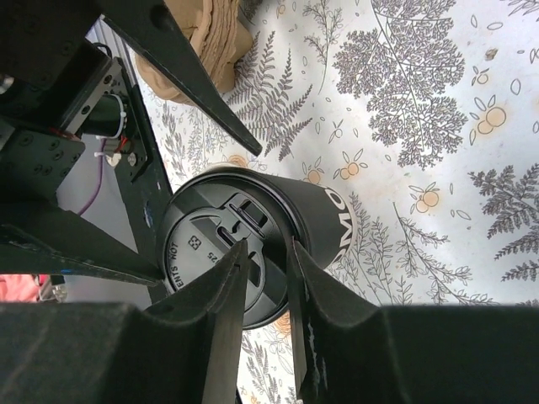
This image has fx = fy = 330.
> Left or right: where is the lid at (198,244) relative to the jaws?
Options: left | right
left
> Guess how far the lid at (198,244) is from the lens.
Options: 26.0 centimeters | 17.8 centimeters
17.8 centimeters
